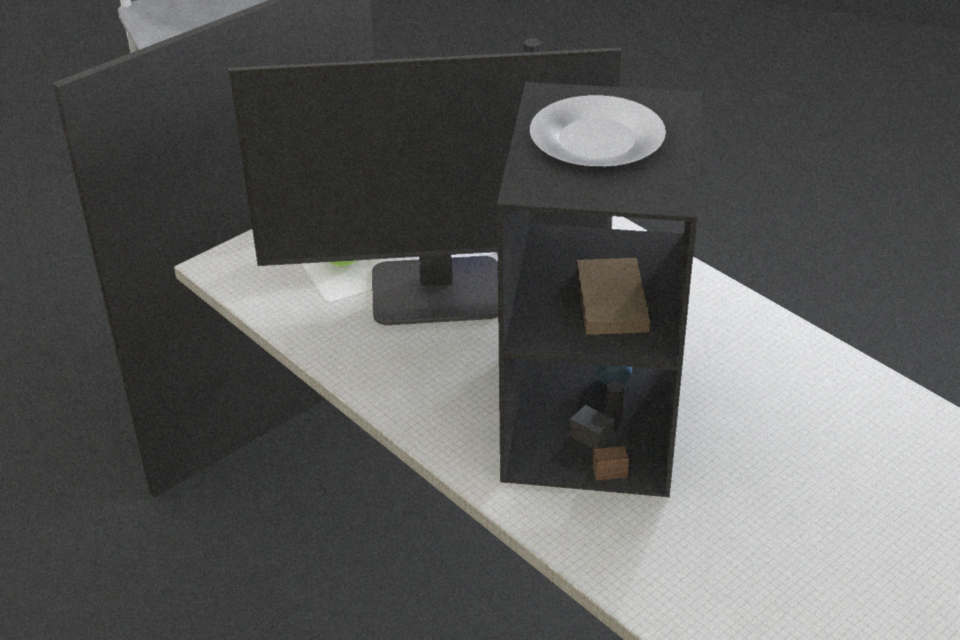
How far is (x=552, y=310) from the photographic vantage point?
1945 mm

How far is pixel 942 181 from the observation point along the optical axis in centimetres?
406.1

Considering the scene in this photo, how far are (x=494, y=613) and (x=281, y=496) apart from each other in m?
0.582

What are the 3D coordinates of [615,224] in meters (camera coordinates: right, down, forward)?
(0.246, -0.173, 2.532)

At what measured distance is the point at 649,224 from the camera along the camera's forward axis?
3.919 metres

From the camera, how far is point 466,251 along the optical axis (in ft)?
7.645

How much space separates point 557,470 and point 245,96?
2.406 feet

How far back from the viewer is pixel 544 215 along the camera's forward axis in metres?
2.296

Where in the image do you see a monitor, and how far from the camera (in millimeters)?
(396, 168), 2217 millimeters

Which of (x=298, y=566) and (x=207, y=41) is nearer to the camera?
(x=207, y=41)

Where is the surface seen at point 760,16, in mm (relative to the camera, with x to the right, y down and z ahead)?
(982, -1062, 4886)

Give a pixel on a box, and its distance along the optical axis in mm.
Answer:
(612, 296), 1931 mm

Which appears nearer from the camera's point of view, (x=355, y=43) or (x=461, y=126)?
(x=461, y=126)

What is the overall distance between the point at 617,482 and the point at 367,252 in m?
0.598

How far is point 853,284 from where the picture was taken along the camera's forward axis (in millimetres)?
3689

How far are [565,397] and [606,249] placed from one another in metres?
0.254

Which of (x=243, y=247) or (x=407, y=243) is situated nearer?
(x=407, y=243)

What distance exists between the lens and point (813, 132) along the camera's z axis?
428.3 centimetres

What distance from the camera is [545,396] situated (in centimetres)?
216.5
